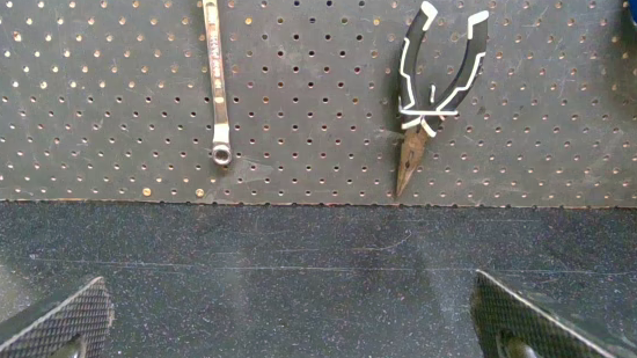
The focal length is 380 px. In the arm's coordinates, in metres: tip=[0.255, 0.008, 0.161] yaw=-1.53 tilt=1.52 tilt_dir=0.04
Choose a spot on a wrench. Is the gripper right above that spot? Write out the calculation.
Wrench: pixel (213, 64)
Spot straight below the gripper: below the image
Offset right in the image ≈ -0.070 m
Offset up in the image ≈ 0.235 m
Image right, in the arm's axes = (cos(yaw), sin(yaw)) = (cos(-1.53), sin(-1.53)) = (0.041, -0.999)
Image up, in the arm's axes = (-sin(yaw), cos(yaw)) = (0.999, 0.041)
Move = offset right * image right + offset up * image up = -0.070 * (0.041, -0.999) + 0.235 * (0.999, 0.041) = (0.232, 0.080) m
Target = tip + move = (0.255, 0.008) + (0.232, 0.080) = (0.487, 0.088) m
Length of the move = sqrt(0.232^2 + 0.080^2) = 0.245 m
Lined up (within 0.02 m)? 0.245 >= 0.02, so no
